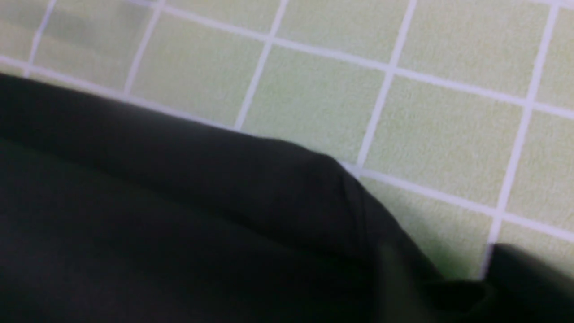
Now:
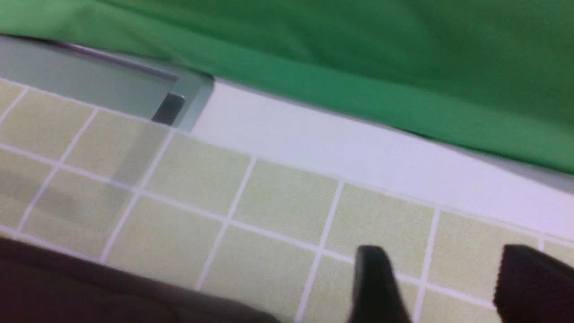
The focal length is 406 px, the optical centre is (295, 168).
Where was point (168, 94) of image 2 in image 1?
out of view
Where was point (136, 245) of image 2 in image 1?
[164, 73]
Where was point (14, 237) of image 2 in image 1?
[26, 71]
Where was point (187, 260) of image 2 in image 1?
[225, 88]
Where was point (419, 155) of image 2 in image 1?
out of view
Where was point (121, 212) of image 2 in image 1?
[141, 34]
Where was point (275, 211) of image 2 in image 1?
[331, 23]
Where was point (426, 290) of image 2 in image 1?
[533, 112]
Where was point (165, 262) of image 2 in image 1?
[199, 91]
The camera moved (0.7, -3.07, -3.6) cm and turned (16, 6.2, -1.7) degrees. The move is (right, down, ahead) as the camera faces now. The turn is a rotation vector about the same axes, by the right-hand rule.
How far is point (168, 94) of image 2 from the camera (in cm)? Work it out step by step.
Same point in image 1: out of view, so can't triangulate
Depth ≈ 23.1 cm
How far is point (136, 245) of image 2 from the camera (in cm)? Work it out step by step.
Same point in image 1: (164, 73)
Lens distortion: small
With the camera's turn undone = (164, 73) rotated by (-16, -6.2, 1.7) degrees = (119, 182)
Disparity in y = 182 − 245 = -63 px
Pixels from centre = 182 − 168 = 14 px
Depth = (focal length × move down − pixels from centre × move ahead) / disparity = (406 × (-3.07) − 14 × (-3.6)) / (-63) = (-1246.42 − (-50.4)) / (-63) = -1196.02 / (-63) = 19.0 cm
